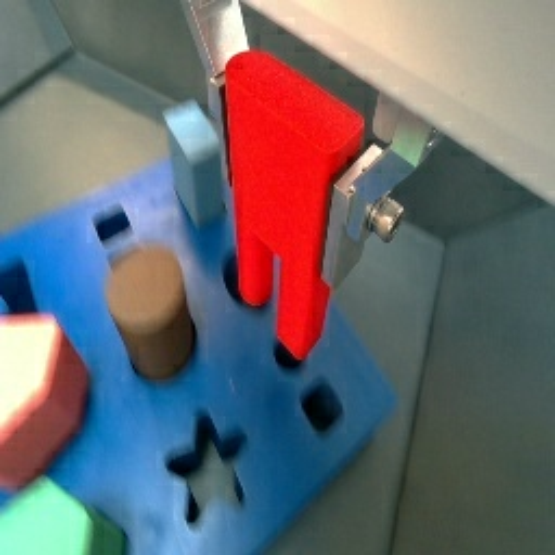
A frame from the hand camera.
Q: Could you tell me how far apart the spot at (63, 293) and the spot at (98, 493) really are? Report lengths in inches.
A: 4.1 inches
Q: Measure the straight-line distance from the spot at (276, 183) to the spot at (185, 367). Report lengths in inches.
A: 4.9 inches
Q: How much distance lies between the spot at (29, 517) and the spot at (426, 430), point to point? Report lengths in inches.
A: 9.3 inches
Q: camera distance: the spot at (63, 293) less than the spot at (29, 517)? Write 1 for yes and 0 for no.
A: 0
